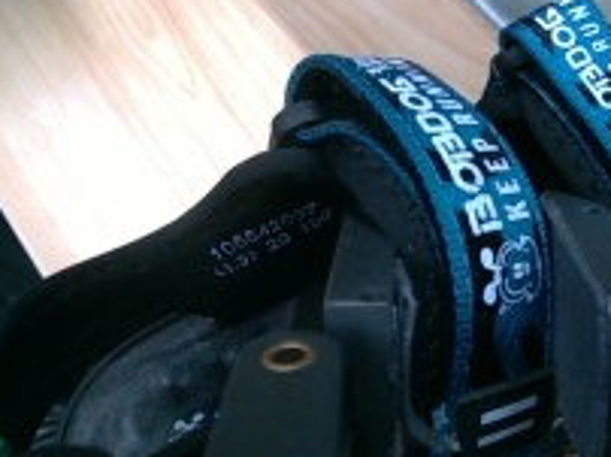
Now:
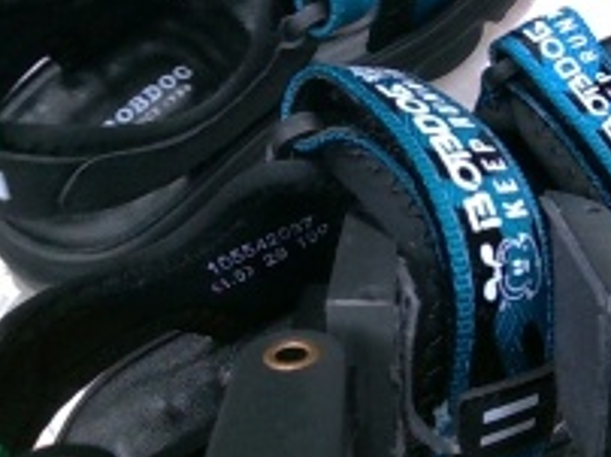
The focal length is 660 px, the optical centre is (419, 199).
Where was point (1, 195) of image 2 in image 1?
out of view
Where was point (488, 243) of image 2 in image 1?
moved
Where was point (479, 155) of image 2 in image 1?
moved
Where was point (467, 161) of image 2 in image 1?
moved
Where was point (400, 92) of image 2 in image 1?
moved
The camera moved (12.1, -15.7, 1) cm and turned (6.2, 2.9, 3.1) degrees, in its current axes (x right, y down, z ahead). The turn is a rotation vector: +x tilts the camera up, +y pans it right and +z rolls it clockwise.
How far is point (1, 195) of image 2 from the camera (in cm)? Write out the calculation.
Same point in image 1: out of view, so can't triangulate
Estimated depth ~ 12.9 cm
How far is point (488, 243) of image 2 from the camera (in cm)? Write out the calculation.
Same point in image 1: it moved, so can't triangulate
Estimated depth ~ 8.3 cm
